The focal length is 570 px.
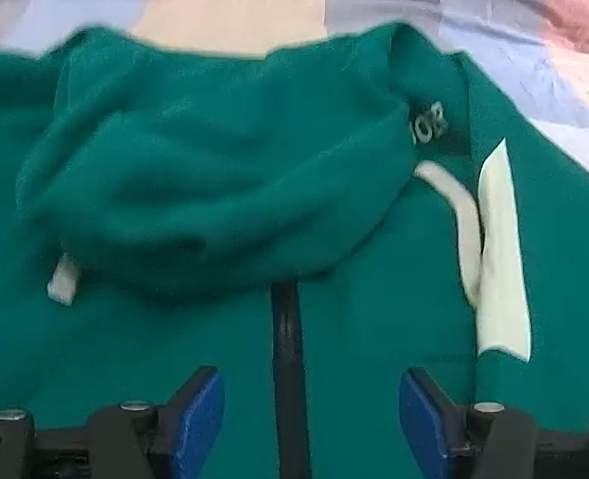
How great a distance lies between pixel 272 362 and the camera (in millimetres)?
294

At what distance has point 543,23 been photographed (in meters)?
0.775

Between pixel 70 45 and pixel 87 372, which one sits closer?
pixel 87 372

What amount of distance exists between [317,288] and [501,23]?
24.88 inches

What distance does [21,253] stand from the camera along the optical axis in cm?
33.5

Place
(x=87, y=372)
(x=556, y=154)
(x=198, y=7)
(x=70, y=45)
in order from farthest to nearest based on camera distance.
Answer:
(x=198, y=7), (x=70, y=45), (x=556, y=154), (x=87, y=372)

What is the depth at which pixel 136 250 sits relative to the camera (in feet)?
0.956

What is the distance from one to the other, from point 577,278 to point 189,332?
0.242 metres

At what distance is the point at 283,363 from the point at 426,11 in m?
0.631

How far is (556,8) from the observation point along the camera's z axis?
2.528 ft

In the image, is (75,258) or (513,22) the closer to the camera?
(75,258)

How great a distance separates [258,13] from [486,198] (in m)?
0.456

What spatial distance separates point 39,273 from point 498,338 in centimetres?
27.2

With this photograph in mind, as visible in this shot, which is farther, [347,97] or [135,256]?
[347,97]

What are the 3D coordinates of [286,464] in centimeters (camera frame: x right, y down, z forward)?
(-0.4, 10.4, 24.9)

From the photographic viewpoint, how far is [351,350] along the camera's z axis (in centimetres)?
30.3

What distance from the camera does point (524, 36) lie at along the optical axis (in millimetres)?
767

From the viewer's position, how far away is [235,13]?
0.696 m

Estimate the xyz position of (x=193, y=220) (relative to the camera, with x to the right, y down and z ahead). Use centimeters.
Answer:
(-5.2, -1.0, 29.3)

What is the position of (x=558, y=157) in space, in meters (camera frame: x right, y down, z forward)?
(0.207, -0.066, 0.414)

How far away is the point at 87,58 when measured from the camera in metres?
0.440

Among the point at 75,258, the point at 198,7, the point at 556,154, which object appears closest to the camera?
the point at 75,258

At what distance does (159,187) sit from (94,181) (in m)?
0.036
